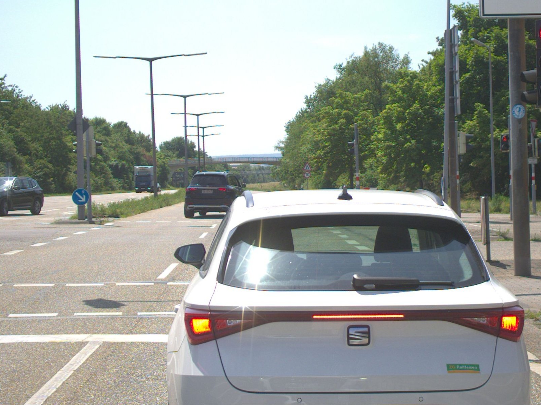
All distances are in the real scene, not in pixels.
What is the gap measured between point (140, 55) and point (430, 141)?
18.6 metres

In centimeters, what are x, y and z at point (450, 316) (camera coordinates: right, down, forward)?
(74, 47, 477)

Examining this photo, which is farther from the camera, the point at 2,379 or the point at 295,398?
the point at 2,379

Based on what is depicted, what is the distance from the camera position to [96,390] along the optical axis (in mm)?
8346

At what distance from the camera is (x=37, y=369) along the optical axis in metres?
9.15

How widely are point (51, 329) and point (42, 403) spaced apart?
3.83 metres

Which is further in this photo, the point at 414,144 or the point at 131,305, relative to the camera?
the point at 414,144

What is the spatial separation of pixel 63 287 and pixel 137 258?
583cm

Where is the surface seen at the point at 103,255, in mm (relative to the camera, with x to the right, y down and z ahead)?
(-3238, 1029, 22574)

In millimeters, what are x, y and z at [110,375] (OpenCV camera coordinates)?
(-1239, 1336, 9001)

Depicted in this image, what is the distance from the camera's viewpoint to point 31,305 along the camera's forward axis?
45.4 feet

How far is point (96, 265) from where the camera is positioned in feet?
65.3

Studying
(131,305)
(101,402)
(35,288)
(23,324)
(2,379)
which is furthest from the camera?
(35,288)

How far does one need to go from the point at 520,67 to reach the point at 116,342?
54.0 m

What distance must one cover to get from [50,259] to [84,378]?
42.6ft

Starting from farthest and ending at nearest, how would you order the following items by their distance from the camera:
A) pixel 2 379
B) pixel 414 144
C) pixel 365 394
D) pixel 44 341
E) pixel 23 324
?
pixel 414 144 > pixel 23 324 > pixel 44 341 > pixel 2 379 > pixel 365 394

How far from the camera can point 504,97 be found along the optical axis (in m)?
59.8

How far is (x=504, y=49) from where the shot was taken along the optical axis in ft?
199

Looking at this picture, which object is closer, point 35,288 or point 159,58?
point 35,288

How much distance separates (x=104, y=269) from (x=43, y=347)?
8800mm

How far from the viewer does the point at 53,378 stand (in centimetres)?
887

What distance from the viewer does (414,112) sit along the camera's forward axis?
65152 mm

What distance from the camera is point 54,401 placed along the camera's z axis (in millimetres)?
7963
